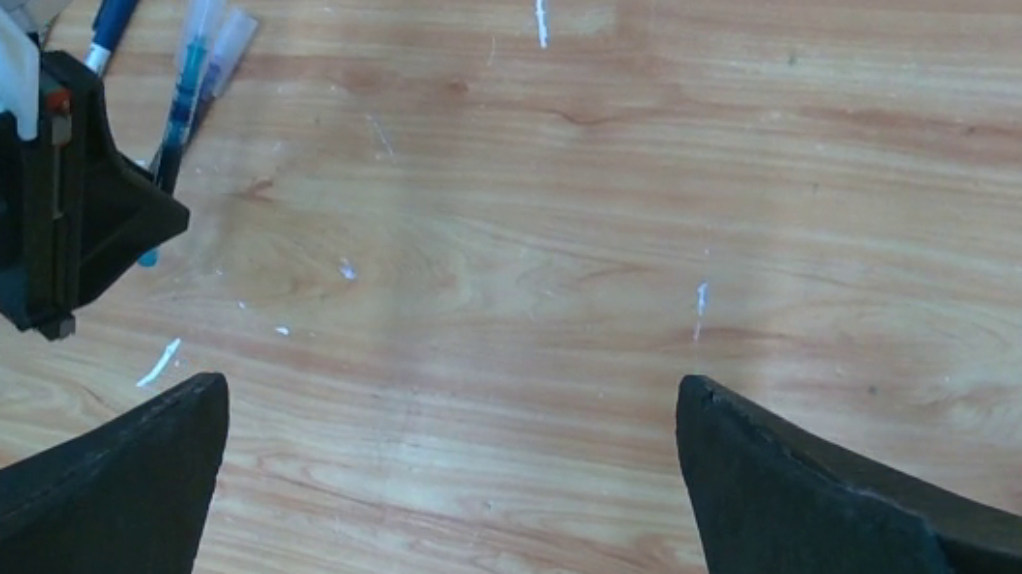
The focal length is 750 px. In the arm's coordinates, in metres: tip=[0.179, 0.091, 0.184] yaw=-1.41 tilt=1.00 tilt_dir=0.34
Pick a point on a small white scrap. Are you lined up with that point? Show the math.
Small white scrap: pixel (176, 344)
Where the gripper would land if lowered straight down: (555, 384)
Error right in the picture ≈ -0.190 m
Error up in the picture ≈ 0.020 m
Picture right, in the arm's axes = (cos(yaw), sin(yaw)) = (cos(-1.41), sin(-1.41)) = (0.160, -0.987)
Picture up, in the arm's axes = (-sin(yaw), cos(yaw)) = (0.987, 0.160)
Move = error right * picture right + error up * picture up = -0.190 * (0.160, -0.987) + 0.020 * (0.987, 0.160) = (-0.011, 0.191) m
New position = tip + move = (0.179, 0.091) + (-0.011, 0.191) = (0.168, 0.282) m
Distance to move = sqrt((-0.011)^2 + 0.191^2) = 0.191 m
Lined up (within 0.02 m)? 0.191 >= 0.02, so no
